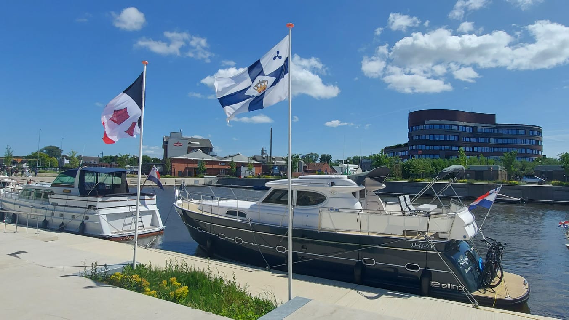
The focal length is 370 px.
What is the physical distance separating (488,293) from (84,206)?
16878mm

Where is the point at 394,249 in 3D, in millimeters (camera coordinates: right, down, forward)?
(3054, 2468, 9950)

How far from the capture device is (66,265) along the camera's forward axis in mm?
9299

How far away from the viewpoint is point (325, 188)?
37.9ft

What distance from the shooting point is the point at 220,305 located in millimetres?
6326

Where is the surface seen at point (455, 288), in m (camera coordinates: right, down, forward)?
(4.47, 3.34, 9.29)

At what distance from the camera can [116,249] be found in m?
12.8

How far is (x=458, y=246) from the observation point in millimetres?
9652

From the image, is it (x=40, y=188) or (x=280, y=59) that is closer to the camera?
(x=280, y=59)

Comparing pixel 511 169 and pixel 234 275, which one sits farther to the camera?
pixel 511 169

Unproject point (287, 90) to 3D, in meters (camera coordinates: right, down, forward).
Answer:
(0.07, -1.38, 7.29)

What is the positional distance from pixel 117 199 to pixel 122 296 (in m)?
12.7

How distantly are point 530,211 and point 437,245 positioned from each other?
3209cm

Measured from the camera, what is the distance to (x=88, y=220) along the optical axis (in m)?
17.4

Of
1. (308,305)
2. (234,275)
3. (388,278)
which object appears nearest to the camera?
(308,305)

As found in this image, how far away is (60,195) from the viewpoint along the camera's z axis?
1875cm

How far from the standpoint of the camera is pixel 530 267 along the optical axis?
14.2m

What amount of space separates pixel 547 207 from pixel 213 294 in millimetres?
42856

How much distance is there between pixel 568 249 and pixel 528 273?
4693 mm

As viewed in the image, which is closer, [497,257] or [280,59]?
[280,59]

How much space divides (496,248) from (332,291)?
507 cm

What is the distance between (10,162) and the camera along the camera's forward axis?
8154cm

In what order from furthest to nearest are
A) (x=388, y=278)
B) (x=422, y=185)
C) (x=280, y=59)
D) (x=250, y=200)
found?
(x=422, y=185), (x=250, y=200), (x=388, y=278), (x=280, y=59)
